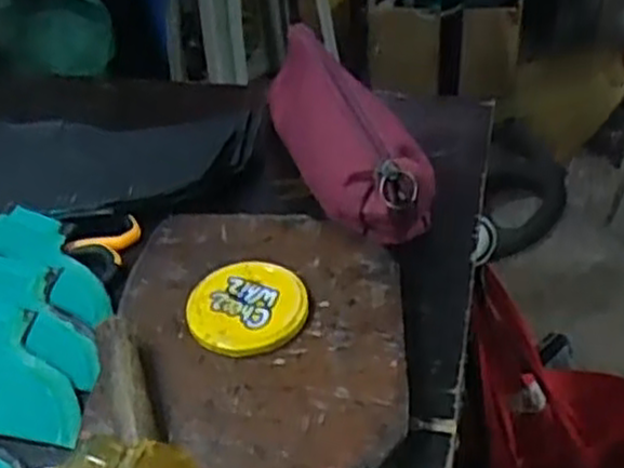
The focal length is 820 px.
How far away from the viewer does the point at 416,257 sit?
1.777ft

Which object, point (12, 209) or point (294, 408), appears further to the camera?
point (12, 209)

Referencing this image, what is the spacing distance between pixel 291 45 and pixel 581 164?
109.5 cm

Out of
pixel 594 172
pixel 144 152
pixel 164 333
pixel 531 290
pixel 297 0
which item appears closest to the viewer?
pixel 164 333

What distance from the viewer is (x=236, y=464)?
412mm

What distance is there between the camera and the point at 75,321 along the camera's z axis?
20.00 inches

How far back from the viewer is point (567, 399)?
77.8 centimetres

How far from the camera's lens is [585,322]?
1394mm

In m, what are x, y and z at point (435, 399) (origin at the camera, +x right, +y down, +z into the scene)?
(0.069, 0.092, 0.457)

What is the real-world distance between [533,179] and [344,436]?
1376 mm

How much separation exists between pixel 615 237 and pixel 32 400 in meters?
1.306

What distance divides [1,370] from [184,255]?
5.30 inches

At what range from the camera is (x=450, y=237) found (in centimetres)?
55.5

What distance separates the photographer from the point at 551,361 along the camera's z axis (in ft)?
2.879

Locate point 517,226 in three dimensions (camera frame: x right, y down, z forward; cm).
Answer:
(40.1, -1.4, 163.1)

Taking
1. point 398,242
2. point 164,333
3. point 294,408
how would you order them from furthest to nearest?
1. point 398,242
2. point 164,333
3. point 294,408

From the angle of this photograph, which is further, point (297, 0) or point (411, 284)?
point (297, 0)

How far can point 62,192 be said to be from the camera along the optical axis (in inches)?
23.04

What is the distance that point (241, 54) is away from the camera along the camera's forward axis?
86.56 inches

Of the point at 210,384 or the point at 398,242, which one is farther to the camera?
the point at 398,242

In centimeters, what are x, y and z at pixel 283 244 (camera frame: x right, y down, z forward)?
(-1.9, 0.7, 53.7)

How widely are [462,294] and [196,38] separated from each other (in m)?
1.913

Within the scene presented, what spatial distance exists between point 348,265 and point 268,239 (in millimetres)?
60
